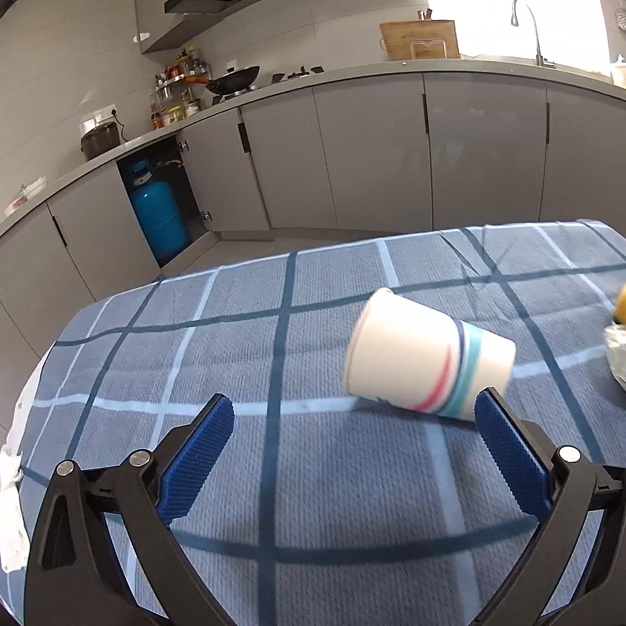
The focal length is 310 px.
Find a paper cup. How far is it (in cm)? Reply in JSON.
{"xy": [413, 358], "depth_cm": 15.6}
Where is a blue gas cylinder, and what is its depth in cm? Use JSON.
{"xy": [153, 202], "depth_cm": 131.5}
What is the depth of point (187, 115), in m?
1.301
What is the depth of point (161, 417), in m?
0.204
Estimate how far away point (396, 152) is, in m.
1.020
